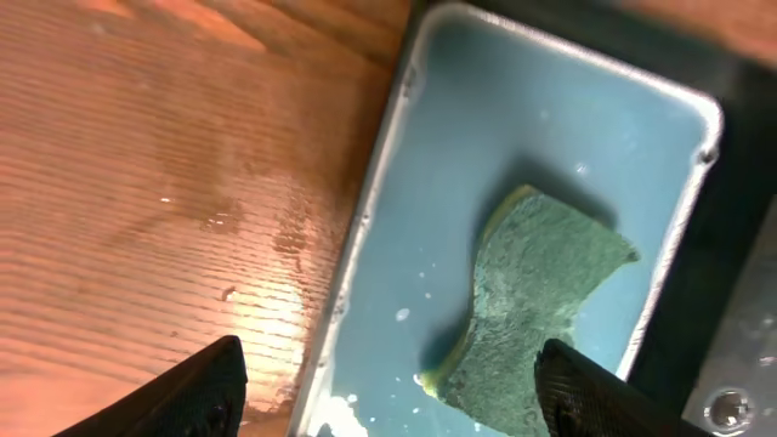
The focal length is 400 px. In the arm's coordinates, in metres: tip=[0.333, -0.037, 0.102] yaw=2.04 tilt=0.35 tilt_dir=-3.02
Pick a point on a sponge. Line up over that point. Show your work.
Sponge: at (549, 253)
Going straight down, the gripper lands at: (362, 258)
Offset right in the image ~ 0.086 m
Offset up in the image ~ 0.007 m
Image right, in the arm's axes = (cos(yaw), sin(yaw)) = (cos(2.04), sin(2.04)) = (-0.452, 0.892)
Image up, in the arm's axes = (-sin(yaw), cos(yaw)) = (-0.892, -0.452)
Move = offset right * image right + offset up * image up = 0.086 * (-0.452, 0.892) + 0.007 * (-0.892, -0.452) = (-0.045, 0.074) m
New position = tip + move = (0.333, -0.037) + (-0.045, 0.074) = (0.288, 0.037) m
Length of the move = sqrt((-0.045)**2 + 0.074**2) = 0.087 m
Lined up to begin with (within 0.02 m)? 0.087 >= 0.02, so no
